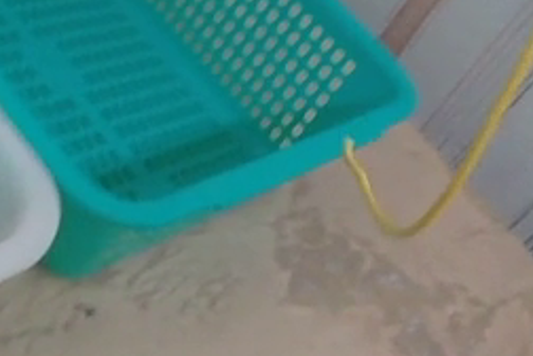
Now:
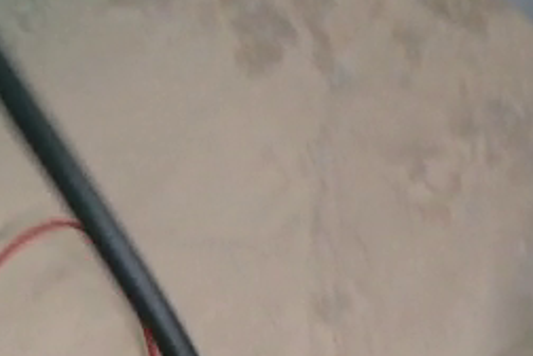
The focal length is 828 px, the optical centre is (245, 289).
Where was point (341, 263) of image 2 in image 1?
out of view
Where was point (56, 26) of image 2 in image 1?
[239, 311]
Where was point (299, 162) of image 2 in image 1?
out of view
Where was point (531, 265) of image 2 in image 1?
out of view
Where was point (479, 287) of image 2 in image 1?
out of view
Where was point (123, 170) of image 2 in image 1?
out of view
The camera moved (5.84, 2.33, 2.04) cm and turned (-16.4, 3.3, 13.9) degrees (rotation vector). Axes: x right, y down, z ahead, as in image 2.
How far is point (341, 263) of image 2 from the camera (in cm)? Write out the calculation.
In image 1: out of view, so can't triangulate
Depth ≈ 44.7 cm
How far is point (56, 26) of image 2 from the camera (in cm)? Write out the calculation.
In image 1: (239, 311)
Lens distortion: small
Without the rotation = (239, 311) rotated by (16.4, -3.3, -13.9) degrees = (167, 78)
Shift in x = 167 − 56 = 111 px
Pixels from centre = 167 − 245 = -78 px
Depth = (focal length × move right − pixels from centre × move ahead) ÷ shift = (828 × 5.84 − (-78) × 2.04) ÷ 111 = (4835.52 − (-159.12)) ÷ 111 = 4994.64 ÷ 111 = 45.0 cm
